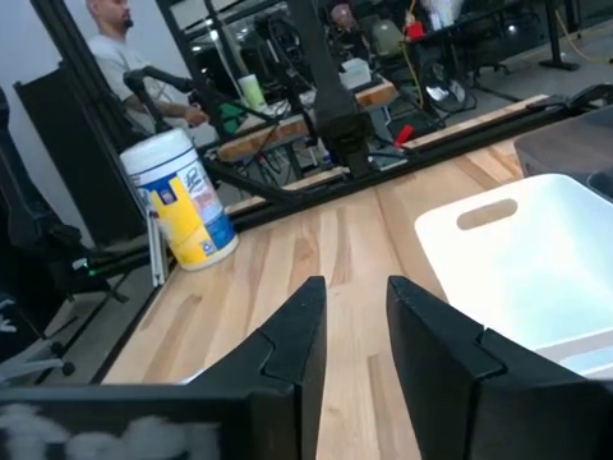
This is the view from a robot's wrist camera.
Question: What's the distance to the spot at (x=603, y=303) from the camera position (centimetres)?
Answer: 31.0 cm

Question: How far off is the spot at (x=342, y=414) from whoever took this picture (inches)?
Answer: 12.7 in

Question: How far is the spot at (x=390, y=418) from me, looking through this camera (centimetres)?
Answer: 30.3 cm

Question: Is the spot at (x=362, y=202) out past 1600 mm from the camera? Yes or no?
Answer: no

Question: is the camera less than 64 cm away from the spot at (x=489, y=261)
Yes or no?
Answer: yes

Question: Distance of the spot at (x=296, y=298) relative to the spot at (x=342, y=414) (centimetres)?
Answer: 26.6 cm

